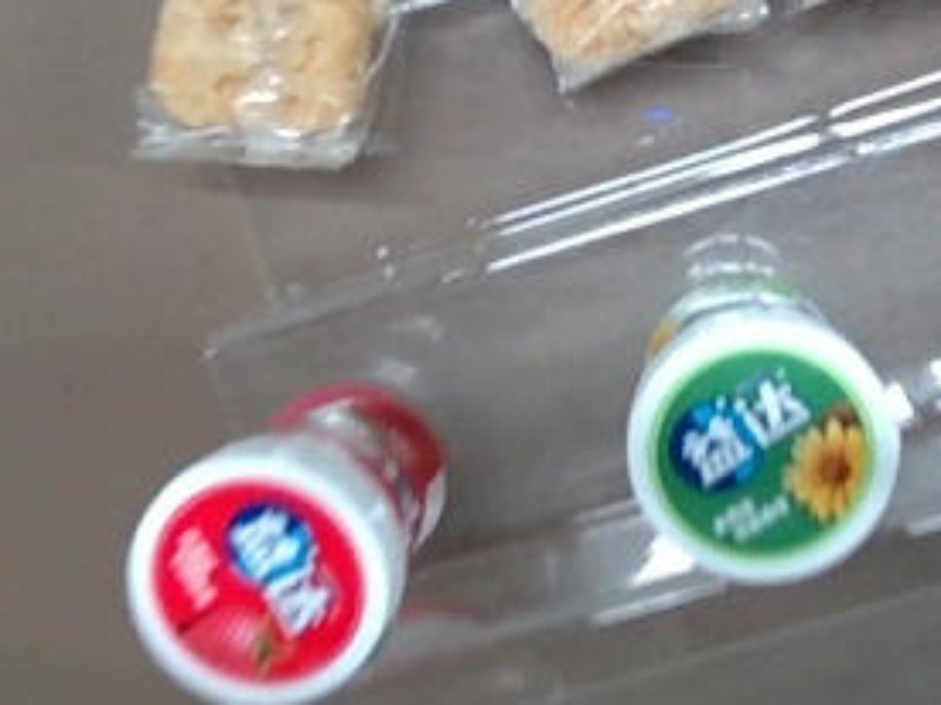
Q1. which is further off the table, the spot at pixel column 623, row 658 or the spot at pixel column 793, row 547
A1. The spot at pixel column 793, row 547.

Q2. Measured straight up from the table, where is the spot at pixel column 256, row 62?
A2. 5.5cm.

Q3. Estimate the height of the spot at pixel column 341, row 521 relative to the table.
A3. 16.9cm.

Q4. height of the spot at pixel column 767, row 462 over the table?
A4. 16.9cm.

